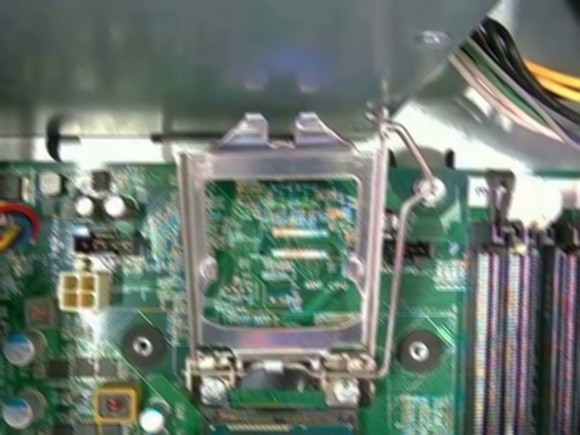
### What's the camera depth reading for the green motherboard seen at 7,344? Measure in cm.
The estimated depth of the green motherboard seen at 7,344 from the camera is 15 cm.

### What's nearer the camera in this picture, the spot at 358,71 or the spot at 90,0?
Of the spot at 358,71 and the spot at 90,0, nearest the camera position is the spot at 90,0.

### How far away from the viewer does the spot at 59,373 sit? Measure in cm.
From where the picture was taken, the spot at 59,373 is about 15 cm away.

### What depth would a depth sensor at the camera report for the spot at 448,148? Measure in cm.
The camera depth at the spot at 448,148 is 17 cm.

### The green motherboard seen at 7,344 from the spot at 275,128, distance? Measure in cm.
The straight-line distance between the green motherboard seen at 7,344 and the spot at 275,128 is 9 cm.

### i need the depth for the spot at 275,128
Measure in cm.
The spot at 275,128 is at a depth of 16 cm.

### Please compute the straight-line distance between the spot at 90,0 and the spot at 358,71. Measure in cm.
The spot at 90,0 and the spot at 358,71 are 5 cm apart.

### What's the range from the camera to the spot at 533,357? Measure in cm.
Relative to the camera, the spot at 533,357 sits at a depth of 16 cm.

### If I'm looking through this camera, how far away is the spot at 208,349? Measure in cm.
The z-distance from the camera to the spot at 208,349 is 15 cm.

